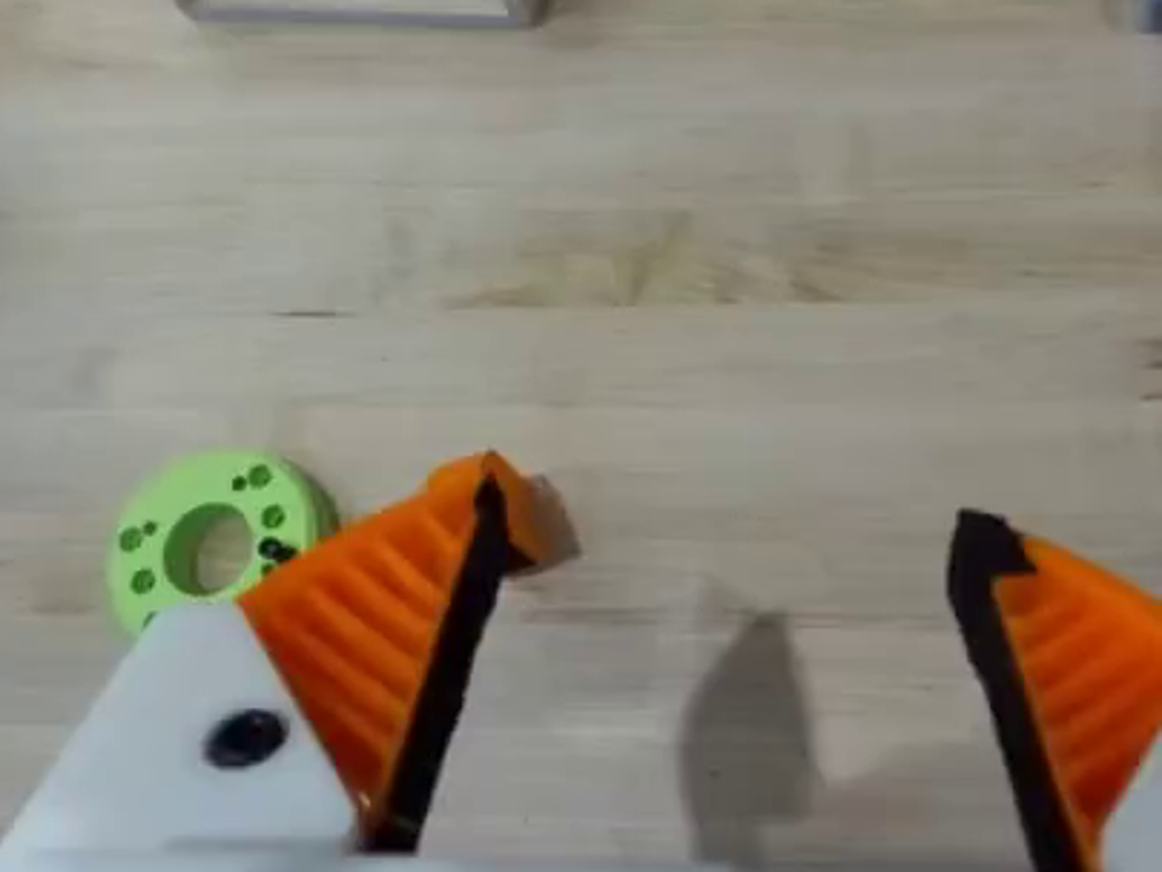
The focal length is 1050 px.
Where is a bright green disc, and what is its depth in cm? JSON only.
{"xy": [222, 483], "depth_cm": 42.6}
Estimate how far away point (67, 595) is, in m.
0.442
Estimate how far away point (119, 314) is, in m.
0.480
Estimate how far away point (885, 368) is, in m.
0.427
